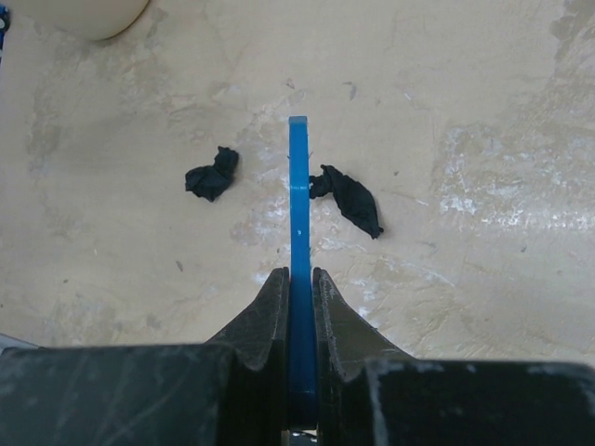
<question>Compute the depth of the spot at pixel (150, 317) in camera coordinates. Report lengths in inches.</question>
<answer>Around 19.0 inches.</answer>
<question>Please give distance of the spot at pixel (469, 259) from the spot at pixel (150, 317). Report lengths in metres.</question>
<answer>Just about 0.362 metres.</answer>
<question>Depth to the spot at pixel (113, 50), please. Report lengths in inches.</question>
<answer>I'd estimate 21.8 inches.</answer>
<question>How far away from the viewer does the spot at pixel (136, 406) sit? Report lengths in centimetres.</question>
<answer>Approximately 3.2 centimetres.</answer>
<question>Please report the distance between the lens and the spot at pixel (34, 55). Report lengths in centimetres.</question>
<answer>I'd estimate 63.8 centimetres.</answer>
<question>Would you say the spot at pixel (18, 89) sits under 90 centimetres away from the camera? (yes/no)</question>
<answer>yes</answer>
